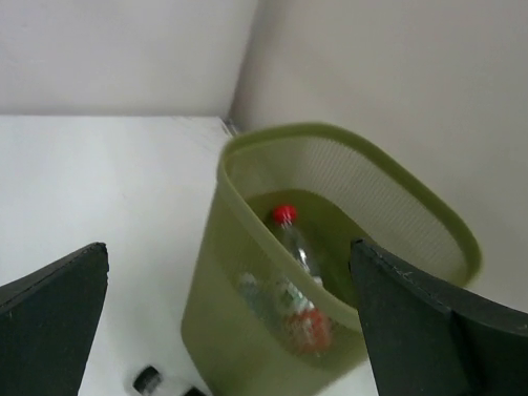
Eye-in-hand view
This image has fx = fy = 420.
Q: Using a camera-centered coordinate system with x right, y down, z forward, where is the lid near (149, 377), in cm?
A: (-11.0, 21.2, 48.3)
